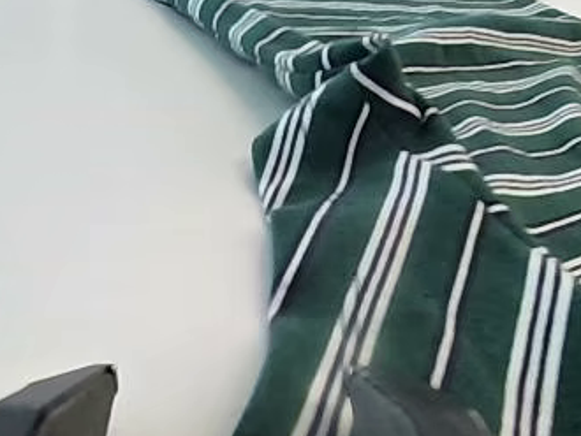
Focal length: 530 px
In camera coordinates, the spot at pixel (308, 39) has a depth of 22.6 centimetres.
The scene depth at the spot at pixel (391, 414) is 7.9 centimetres.
Relative to the camera, the spot at pixel (264, 16) sits at a depth of 23.2 centimetres.
By my estimate, the spot at pixel (80, 422) is 7.2 centimetres from the camera.
The vector from the spot at pixel (210, 361) to the spot at pixel (264, 16) has a length of 16.2 centimetres.
The image puts the spot at pixel (557, 421) at a depth of 11.5 centimetres.
The distance from the camera to the spot at pixel (210, 361) is 11.1 centimetres.
Between the spot at pixel (557, 421) and the spot at pixel (391, 414), the distance is 5.6 centimetres.
